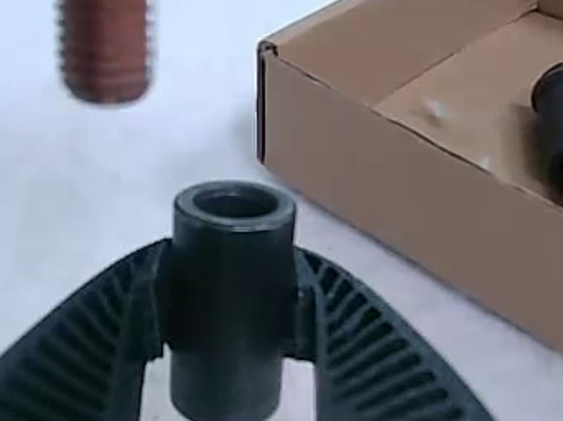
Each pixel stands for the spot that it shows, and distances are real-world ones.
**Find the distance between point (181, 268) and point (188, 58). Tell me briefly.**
Close to 19.3cm.

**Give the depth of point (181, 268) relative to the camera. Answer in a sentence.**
It's roughly 12.4cm from the lens.

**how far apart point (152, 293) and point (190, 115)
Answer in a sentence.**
It's about 15.5cm.

